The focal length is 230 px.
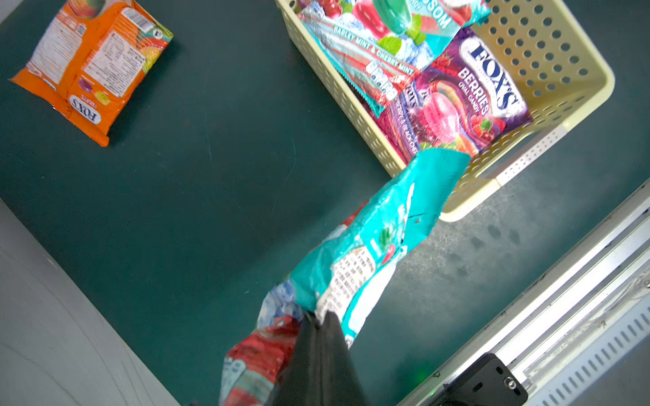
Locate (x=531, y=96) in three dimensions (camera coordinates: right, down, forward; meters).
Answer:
(0.256, -0.114, 0.277)

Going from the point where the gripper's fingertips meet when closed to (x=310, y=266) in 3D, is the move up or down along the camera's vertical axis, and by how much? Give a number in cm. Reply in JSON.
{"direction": "up", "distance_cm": 2.5}

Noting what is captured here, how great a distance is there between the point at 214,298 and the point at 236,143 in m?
0.197

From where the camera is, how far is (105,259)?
30.6cm

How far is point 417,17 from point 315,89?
13.0cm

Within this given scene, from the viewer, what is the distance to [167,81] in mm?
296

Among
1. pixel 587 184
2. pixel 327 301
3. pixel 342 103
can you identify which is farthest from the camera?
pixel 587 184

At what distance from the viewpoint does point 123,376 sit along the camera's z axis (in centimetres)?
30.3

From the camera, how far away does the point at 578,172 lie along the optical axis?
0.297 metres

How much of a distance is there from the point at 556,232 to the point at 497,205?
85 mm

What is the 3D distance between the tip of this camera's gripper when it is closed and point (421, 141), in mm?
210

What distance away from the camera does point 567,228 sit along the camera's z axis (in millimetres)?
299

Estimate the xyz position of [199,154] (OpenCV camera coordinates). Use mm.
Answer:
(-160, -52, 300)

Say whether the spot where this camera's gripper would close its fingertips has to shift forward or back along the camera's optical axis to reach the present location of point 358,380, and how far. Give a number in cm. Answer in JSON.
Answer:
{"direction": "back", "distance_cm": 3.4}

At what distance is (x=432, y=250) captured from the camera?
0.301m

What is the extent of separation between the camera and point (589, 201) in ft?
0.976

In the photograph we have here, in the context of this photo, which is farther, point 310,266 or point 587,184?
point 587,184

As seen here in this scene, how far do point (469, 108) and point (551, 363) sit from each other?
1.094 feet

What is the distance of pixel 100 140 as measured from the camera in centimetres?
29.2

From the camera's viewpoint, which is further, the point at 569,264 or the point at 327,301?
the point at 569,264

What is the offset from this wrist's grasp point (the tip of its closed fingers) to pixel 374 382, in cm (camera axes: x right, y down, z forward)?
(7.2, 18.3, 21.0)

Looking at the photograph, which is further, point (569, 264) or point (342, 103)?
point (569, 264)

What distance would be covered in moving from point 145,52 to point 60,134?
0.160m

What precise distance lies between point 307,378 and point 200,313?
30.9cm

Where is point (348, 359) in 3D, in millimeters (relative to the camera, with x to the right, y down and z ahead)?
(8, 46, 69)

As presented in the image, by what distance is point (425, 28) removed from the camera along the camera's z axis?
230 millimetres

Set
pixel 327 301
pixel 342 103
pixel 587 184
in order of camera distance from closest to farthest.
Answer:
1. pixel 327 301
2. pixel 342 103
3. pixel 587 184
